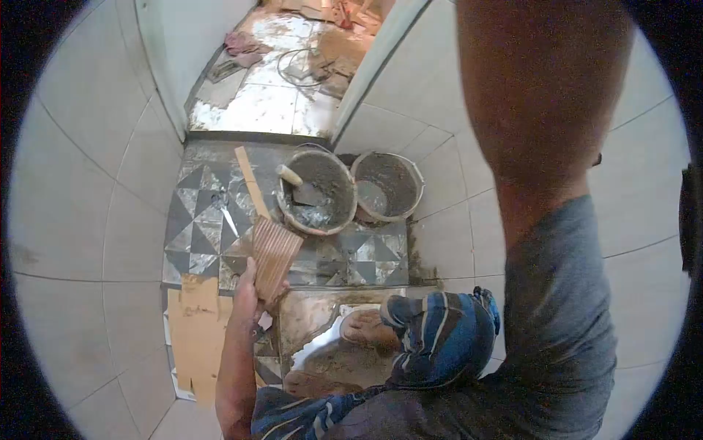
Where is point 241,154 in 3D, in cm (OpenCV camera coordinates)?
(-49.1, -29.0, 86.2)

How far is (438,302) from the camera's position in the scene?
280 millimetres

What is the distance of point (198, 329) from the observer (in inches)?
23.87

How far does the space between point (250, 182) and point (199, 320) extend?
0.581 m

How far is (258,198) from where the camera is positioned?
839 mm

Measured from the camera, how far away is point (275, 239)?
429 millimetres

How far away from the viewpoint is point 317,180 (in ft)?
2.858

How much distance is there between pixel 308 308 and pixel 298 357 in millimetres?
154

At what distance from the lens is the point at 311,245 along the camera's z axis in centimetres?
88.0

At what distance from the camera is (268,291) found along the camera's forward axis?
42.2cm

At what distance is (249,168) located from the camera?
0.862 meters

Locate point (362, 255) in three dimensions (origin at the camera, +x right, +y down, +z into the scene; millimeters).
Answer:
(36, 143, 947)

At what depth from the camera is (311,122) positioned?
933mm

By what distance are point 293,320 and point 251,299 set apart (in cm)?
23.2

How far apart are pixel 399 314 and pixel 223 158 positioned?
0.909 metres

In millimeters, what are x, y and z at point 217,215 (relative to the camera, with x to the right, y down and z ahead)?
(-538, -24, 770)

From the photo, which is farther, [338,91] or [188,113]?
[338,91]

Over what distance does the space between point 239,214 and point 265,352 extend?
0.544m

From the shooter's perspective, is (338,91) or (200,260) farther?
(338,91)

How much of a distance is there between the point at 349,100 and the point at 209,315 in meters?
0.902
